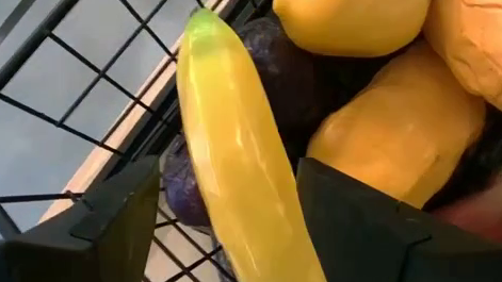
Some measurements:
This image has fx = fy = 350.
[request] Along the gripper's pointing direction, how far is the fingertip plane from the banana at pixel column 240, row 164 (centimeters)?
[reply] 1.5 centimeters
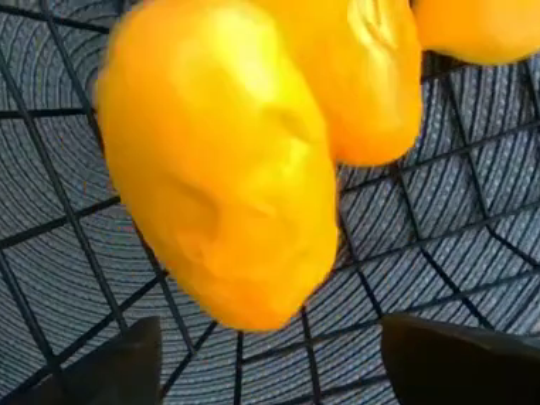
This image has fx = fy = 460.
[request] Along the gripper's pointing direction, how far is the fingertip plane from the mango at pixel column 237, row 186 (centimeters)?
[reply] 0.7 centimeters
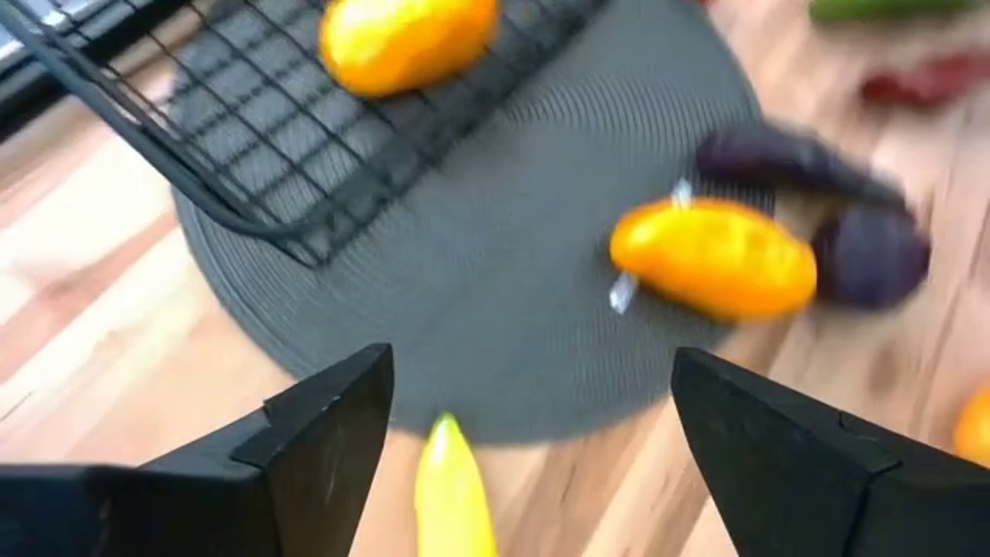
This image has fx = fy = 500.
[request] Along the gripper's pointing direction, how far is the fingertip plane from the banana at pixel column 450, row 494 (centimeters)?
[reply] 7.9 centimeters
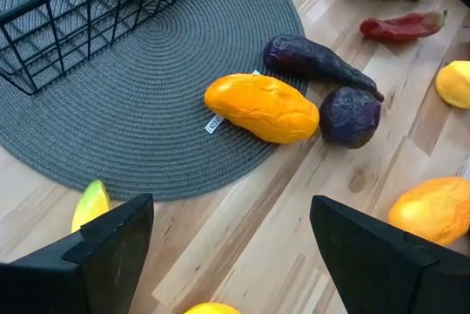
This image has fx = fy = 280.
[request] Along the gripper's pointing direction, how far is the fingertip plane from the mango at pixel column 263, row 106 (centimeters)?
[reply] 15.9 centimeters
